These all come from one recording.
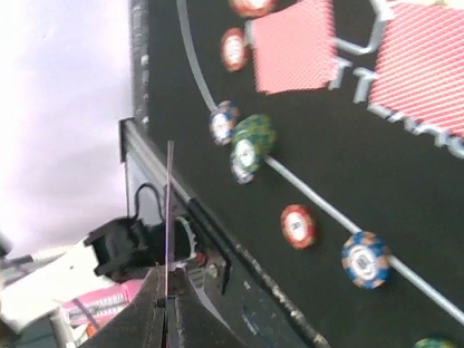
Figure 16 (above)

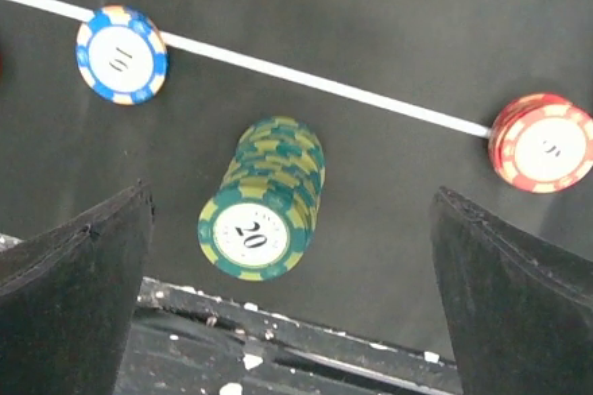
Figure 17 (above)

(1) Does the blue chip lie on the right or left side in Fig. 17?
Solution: left
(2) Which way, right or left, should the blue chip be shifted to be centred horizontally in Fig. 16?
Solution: left
